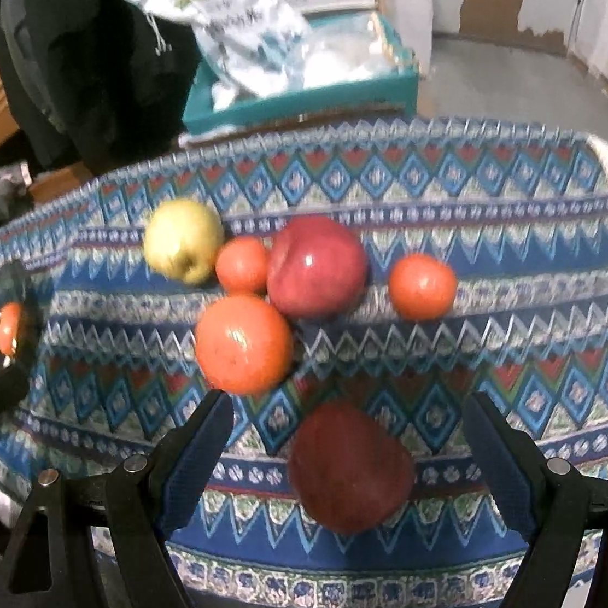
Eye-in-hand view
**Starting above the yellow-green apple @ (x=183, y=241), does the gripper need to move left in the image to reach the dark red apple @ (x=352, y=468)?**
No.

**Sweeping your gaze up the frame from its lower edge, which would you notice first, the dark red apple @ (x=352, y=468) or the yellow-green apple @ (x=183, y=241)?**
The dark red apple.

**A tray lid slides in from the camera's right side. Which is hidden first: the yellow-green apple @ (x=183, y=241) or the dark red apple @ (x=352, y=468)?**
The dark red apple.

